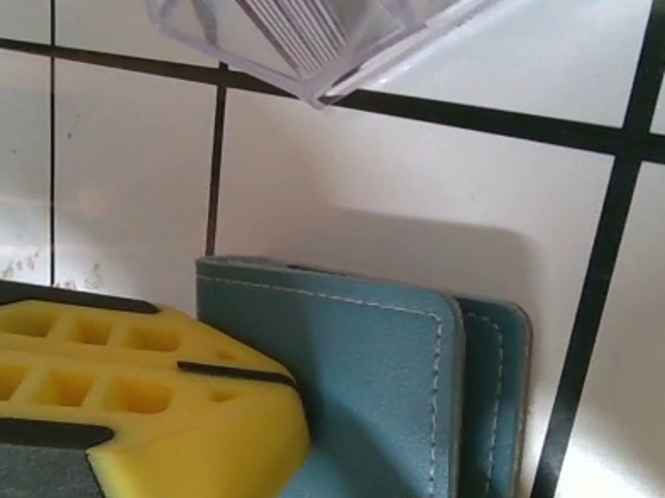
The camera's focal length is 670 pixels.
(1) Tell me the distance between the camera and pixel (122,346). (in mm) Leave out the unit.
Solution: 124
(2) Please estimate how far pixel (164,65) lies from pixel (356,373). (in mm) Leave out the unit.
Solution: 107
(3) What depth does the camera see pixel (164,65) at in mm? Leave out the unit.
Solution: 180
(4) How much further from the lens than pixel (650,436) is pixel (356,373) in mm? Leave out the unit.
Solution: 21
(5) How far into the scene is pixel (616,402), counting from the camera in mm? Leave out the unit.
Solution: 98
(6) is pixel (628,398) closer than 200mm to the camera
Yes or no?
Solution: Yes.
(7) Report the depth value at pixel (391,410). (in mm) Leave out the unit.
Solution: 112
